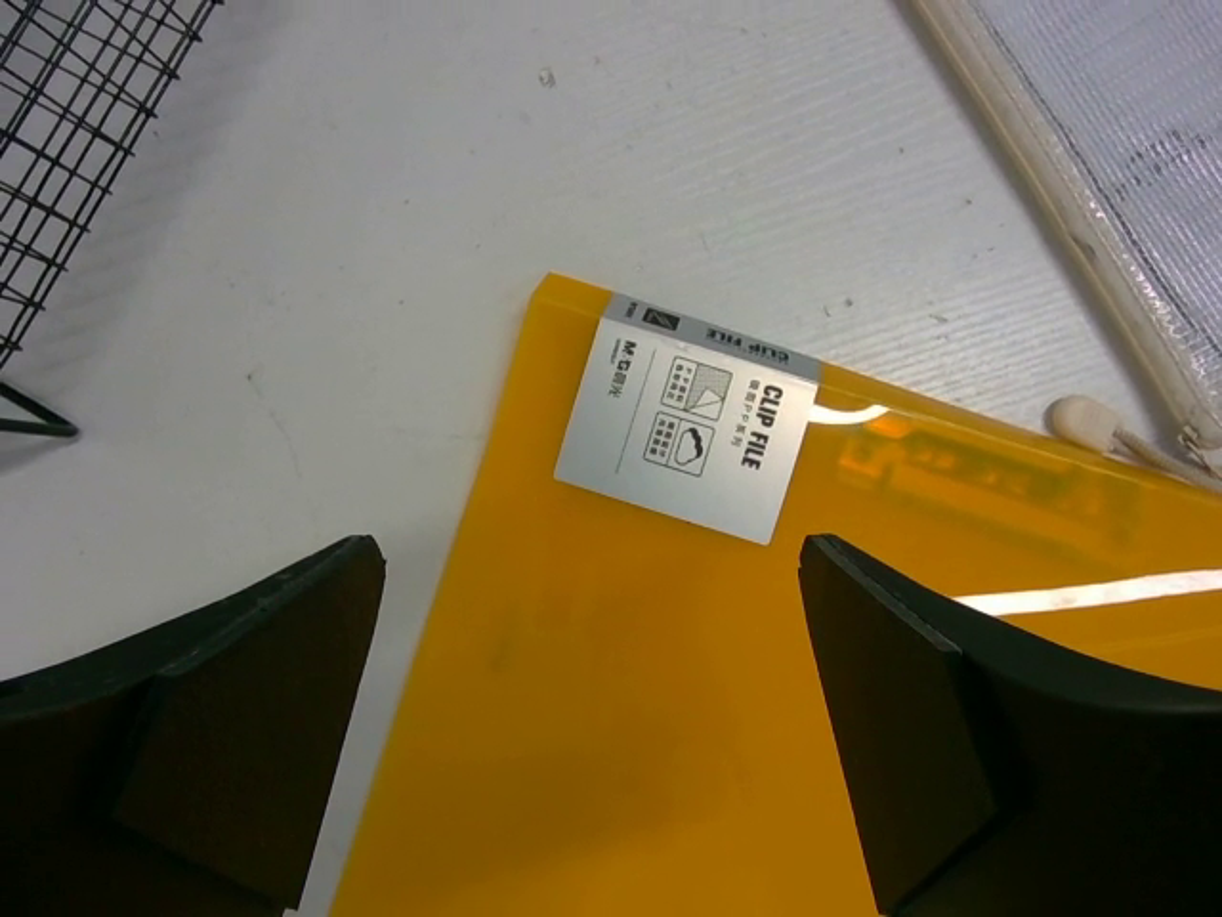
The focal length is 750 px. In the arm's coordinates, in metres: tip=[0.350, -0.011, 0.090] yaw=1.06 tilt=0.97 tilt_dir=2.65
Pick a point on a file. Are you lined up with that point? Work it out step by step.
File: pixel (764, 765)
Going straight down, the gripper lands at: (608, 542)
Error right in the picture ≈ 0.049 m
Error up in the picture ≈ -0.071 m
Picture right, in the arm's axes = (cos(yaw), sin(yaw)) = (cos(1.06), sin(1.06)) = (0.489, 0.872)
Picture up, in the arm's axes = (-sin(yaw), cos(yaw)) = (-0.872, 0.489)
Move = error right * picture right + error up * picture up = 0.049 * (0.489, 0.872) + (-0.071) * (-0.872, 0.489) = (0.086, 0.008) m
Target = tip + move = (0.350, -0.011) + (0.086, 0.008) = (0.436, -0.003) m
Distance to move = sqrt(0.086^2 + 0.008^2) = 0.086 m
Lined up (within 0.02 m)? 0.086 >= 0.02, so no
